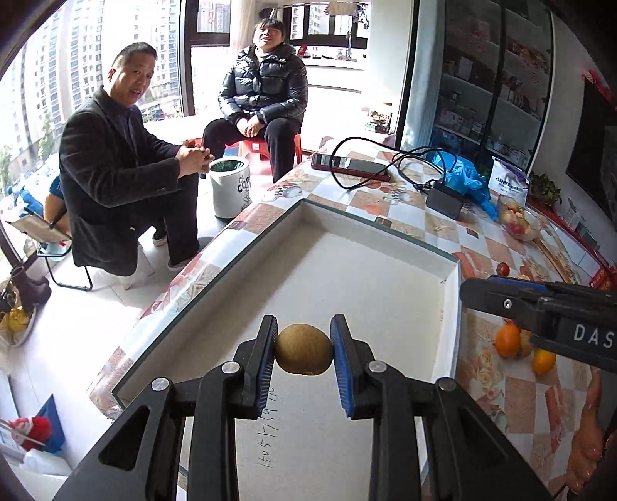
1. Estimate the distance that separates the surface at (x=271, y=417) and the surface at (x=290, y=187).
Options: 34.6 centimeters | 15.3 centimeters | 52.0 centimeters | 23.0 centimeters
34.6 centimeters
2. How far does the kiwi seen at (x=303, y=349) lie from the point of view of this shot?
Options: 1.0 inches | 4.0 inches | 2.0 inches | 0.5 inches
4.0 inches
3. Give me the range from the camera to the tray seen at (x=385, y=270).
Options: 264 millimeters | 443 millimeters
264 millimeters
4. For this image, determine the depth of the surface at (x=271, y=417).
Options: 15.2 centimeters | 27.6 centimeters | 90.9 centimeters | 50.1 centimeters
15.2 centimeters
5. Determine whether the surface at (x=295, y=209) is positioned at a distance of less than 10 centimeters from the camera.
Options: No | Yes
No
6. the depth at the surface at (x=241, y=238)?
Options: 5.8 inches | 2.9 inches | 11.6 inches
11.6 inches
